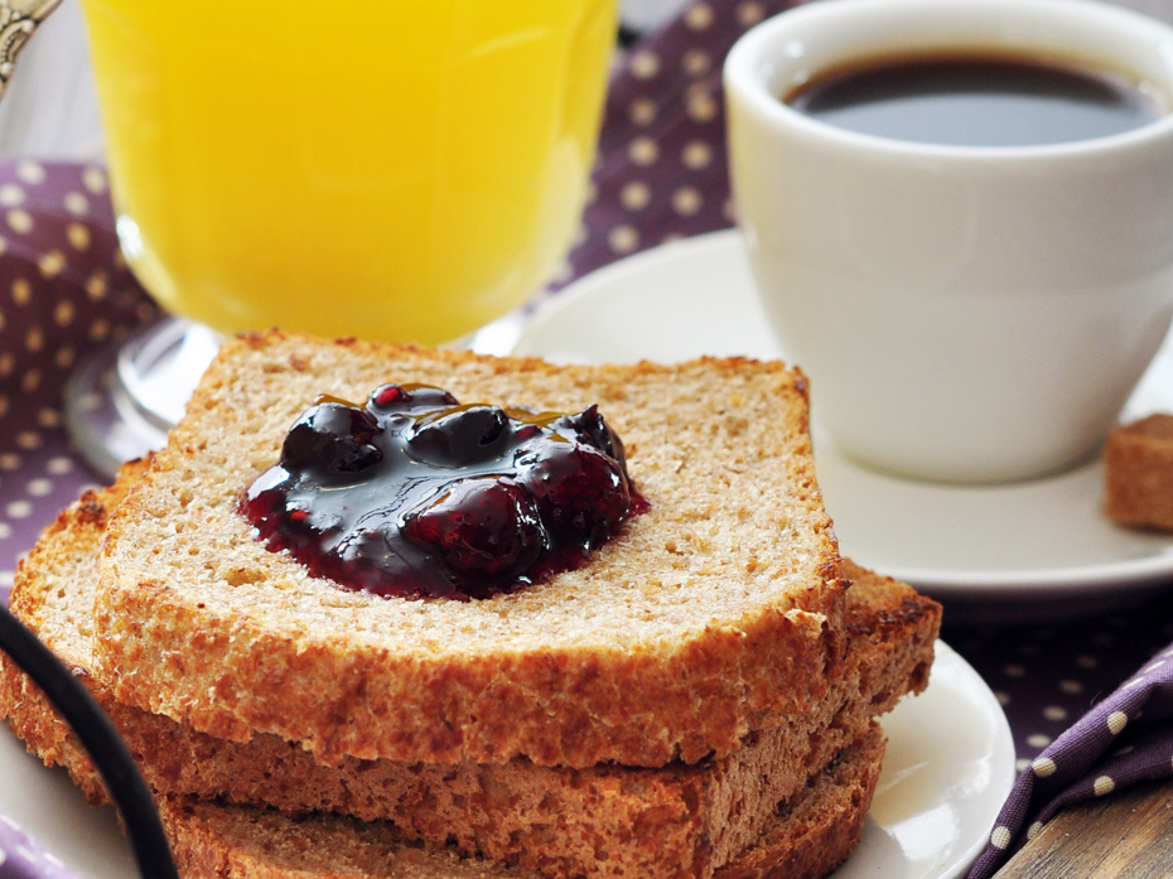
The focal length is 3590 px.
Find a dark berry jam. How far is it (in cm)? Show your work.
Location: (443, 496)
Edges: (241, 501), (641, 496)
Size in the image = sqrt((641 - 241)**2 + (501 - 496)**2) = 400 px
Real size ~ 5.6 cm
Distance from the camera = focal length * real size / size in the image = 3590 * 5.6 / 400 = 50.3 cm
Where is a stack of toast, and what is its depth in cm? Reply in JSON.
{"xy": [498, 698], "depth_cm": 47.0}
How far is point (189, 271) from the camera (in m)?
0.65
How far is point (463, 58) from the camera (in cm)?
62.4
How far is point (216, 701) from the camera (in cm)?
47.9
